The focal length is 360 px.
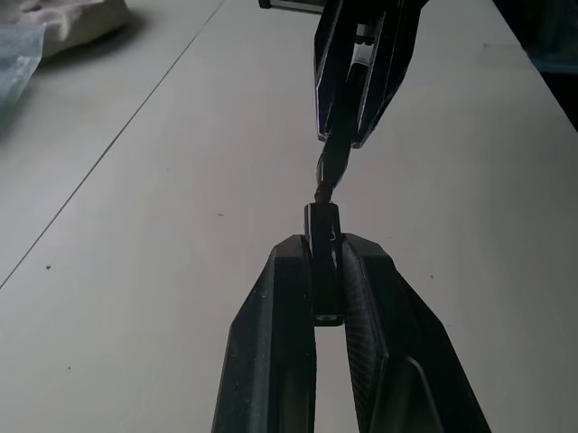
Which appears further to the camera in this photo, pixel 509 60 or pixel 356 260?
pixel 509 60

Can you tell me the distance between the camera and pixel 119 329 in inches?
6.87

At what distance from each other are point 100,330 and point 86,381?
24 mm

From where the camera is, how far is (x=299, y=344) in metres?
0.061

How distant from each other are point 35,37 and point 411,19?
1.118 ft

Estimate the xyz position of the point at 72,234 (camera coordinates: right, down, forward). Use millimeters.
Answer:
(-133, 10, 217)

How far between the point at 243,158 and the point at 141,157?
77 mm

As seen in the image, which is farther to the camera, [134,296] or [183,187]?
[183,187]

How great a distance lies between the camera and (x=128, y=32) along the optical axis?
40.4 cm

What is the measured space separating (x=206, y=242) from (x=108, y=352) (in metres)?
0.075

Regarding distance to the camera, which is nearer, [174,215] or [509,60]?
[174,215]

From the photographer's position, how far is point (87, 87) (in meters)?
0.329

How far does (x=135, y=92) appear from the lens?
321 mm

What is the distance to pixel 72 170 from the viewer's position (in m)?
0.256

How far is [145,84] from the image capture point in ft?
1.081

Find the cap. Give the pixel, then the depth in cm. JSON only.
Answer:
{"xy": [322, 226], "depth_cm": 9.8}

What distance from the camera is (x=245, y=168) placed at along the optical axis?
0.821 feet

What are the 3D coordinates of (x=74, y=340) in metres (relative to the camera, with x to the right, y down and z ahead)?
(-0.104, 0.060, 0.172)
